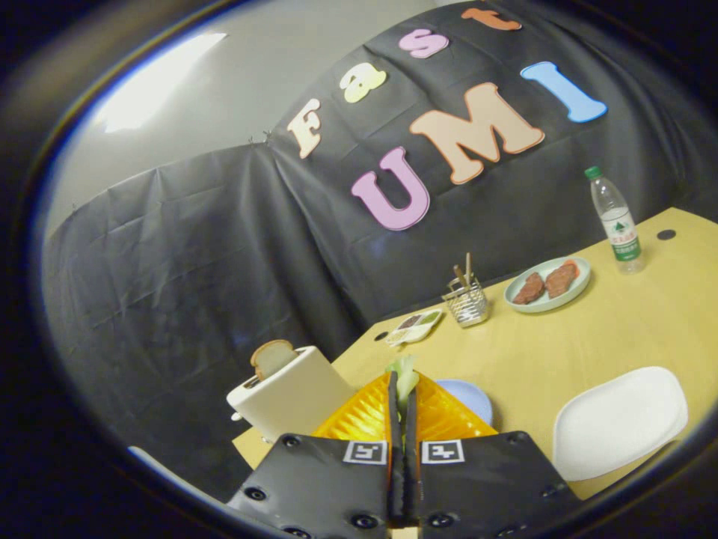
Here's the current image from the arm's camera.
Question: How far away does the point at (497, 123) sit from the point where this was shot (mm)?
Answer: 564mm

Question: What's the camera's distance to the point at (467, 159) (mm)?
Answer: 682mm

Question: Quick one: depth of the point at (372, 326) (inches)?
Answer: 40.8in

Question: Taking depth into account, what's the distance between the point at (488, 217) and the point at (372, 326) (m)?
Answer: 0.688m

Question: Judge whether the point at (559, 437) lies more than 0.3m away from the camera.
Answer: No

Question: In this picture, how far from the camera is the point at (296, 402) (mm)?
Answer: 358mm

